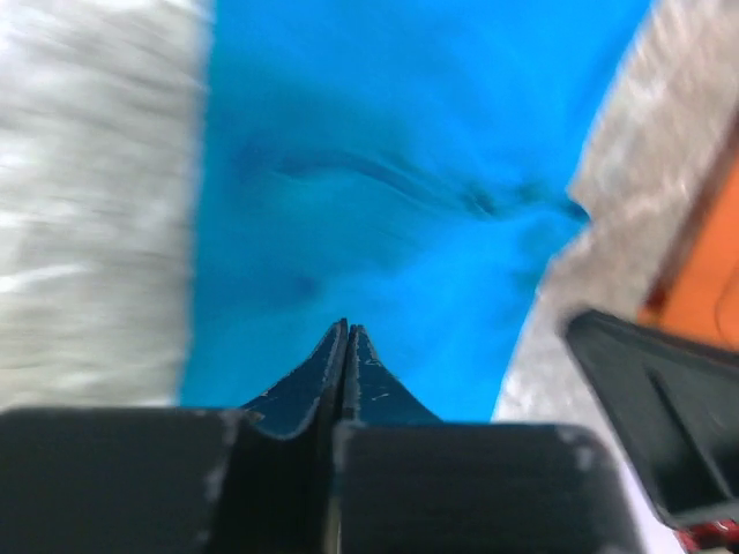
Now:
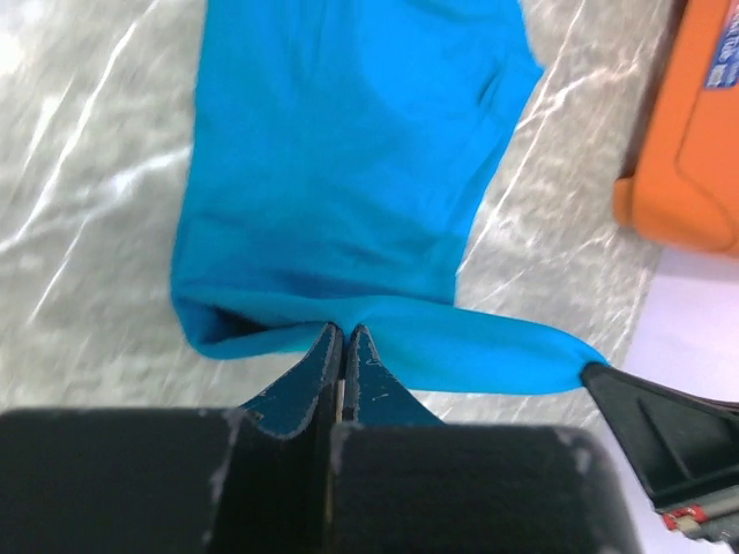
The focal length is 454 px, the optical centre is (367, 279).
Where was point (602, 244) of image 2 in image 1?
hidden
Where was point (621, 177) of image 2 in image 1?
[646, 302]
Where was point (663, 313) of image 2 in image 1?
hidden
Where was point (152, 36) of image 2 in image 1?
out of view
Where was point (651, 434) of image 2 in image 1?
moved
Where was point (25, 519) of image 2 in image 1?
on the gripper
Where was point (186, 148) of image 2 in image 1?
hidden
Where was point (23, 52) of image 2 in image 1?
out of view
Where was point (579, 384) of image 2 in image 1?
moved
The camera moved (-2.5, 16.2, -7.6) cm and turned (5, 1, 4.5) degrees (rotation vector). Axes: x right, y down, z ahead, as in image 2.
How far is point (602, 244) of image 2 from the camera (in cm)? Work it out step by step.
Same point in image 1: hidden, so can't triangulate
Estimated depth ≈ 54.7 cm
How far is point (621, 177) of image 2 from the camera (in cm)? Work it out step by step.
Same point in image 1: (646, 302)
Lens distortion: small
Corrected for the turn = (646, 302) rotated by (-5, -1, -4.5) degrees = (639, 320)
Parallax in y = 320 − 177 = 143 px
Pixels from centre = 320 − 279 = 41 px
Depth = (focal length × move down − pixels from centre × move ahead) / parallax = (454 × 16.2 − 41 × (-7.6)) / 143 = (7354.8 − (-311.6)) / 143 = 7666.4 / 143 = 53.6 cm
